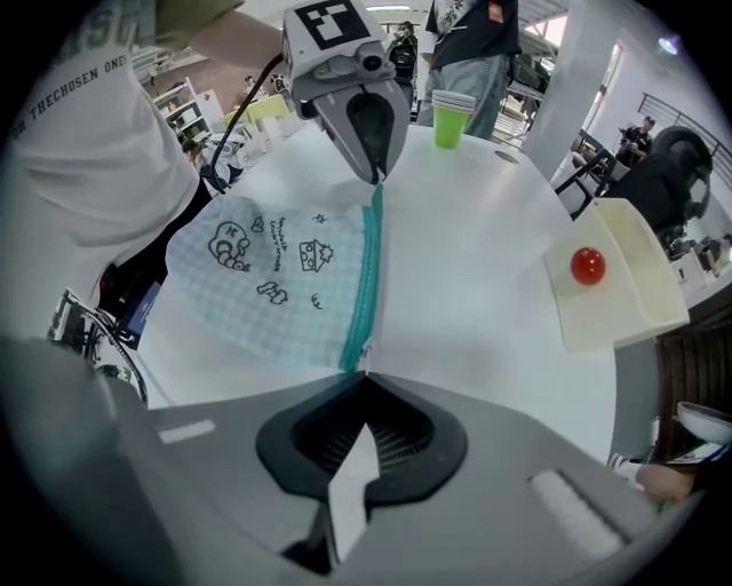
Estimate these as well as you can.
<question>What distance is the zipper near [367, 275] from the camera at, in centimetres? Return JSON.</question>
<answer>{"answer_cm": 12.0}</answer>
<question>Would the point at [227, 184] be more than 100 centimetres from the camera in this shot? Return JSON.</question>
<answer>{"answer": true}</answer>
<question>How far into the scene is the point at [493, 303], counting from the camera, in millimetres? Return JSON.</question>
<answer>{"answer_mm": 131}</answer>
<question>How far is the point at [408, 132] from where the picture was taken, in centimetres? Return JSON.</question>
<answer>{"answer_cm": 30.6}</answer>
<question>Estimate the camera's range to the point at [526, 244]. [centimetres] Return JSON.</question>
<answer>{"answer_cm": 15.8}</answer>
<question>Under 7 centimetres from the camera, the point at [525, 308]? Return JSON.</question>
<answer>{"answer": false}</answer>
